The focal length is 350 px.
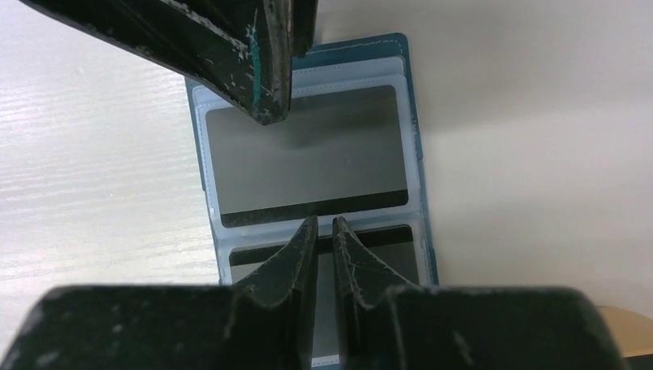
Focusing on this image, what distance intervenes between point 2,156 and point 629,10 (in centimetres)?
30.5

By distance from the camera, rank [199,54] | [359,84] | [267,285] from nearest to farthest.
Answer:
[267,285] < [199,54] < [359,84]

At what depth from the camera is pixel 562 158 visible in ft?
0.539

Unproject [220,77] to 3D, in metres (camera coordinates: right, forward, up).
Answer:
(-0.032, 0.104, 0.032)

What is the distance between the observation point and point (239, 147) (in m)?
0.159

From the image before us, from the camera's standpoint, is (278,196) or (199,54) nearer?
(199,54)

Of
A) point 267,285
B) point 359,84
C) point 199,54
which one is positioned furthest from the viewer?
point 359,84

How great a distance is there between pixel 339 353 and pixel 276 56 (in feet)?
0.445

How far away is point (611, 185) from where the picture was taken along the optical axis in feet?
0.540

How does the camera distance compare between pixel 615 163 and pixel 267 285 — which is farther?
pixel 615 163

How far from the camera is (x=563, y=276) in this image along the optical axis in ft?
0.552

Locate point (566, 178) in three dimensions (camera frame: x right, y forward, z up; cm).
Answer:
(11.4, 16.5, 0.3)

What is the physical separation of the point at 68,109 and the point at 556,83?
0.763 ft

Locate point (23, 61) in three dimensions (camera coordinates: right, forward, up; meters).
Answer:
(-0.145, 0.167, 0.059)

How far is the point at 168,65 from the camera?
9.8 cm

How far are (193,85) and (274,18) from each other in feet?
0.312

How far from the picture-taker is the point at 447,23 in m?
0.161

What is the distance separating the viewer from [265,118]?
0.120 metres

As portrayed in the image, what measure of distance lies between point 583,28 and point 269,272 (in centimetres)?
17.9

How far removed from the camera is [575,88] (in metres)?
0.162

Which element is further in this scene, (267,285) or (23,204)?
(23,204)

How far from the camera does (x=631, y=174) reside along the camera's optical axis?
164 mm
